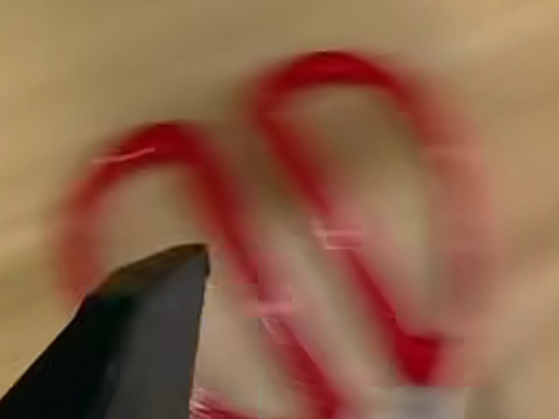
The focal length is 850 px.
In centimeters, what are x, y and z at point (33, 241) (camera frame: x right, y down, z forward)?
(-5.4, 0.7, 19.7)

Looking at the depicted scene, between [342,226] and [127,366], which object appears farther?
[342,226]

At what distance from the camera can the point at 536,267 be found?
200 mm

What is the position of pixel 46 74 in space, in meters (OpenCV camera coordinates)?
(-0.054, -0.032, 0.208)

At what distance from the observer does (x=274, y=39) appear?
21.4 cm

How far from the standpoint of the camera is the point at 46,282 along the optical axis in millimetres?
194

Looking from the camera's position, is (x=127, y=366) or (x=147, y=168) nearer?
(x=127, y=366)

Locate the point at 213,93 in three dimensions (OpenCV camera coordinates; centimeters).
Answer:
(-1.5, -2.8, 20.9)

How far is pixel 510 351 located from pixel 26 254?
0.367ft

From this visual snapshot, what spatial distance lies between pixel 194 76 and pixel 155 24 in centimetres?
1.6

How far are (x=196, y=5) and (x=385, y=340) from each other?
3.74 inches

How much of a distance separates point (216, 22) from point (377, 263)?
7.2cm

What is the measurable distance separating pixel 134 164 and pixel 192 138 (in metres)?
0.01

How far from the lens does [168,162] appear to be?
20.4 cm

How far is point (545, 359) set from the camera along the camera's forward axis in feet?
0.63

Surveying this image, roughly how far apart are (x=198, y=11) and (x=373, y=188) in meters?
0.06

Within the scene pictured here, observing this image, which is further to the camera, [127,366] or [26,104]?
[26,104]

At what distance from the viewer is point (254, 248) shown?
199 mm

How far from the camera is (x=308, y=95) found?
210 mm

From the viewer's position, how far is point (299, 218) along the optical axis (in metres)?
0.20

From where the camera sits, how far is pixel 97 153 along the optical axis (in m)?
0.20
